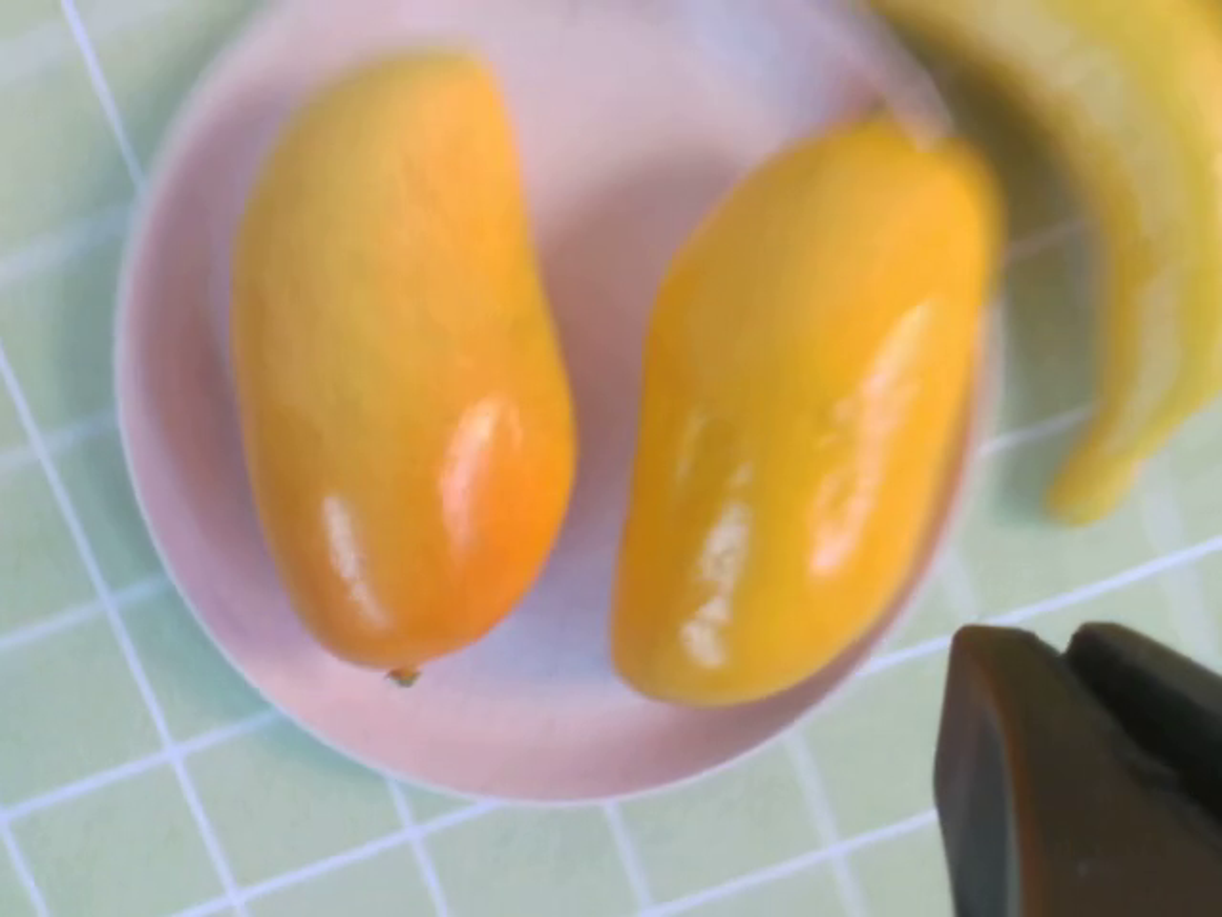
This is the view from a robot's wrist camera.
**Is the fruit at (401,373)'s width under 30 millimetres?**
No.

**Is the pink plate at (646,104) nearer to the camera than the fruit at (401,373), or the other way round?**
The fruit.

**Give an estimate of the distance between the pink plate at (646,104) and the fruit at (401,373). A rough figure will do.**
9 centimetres.

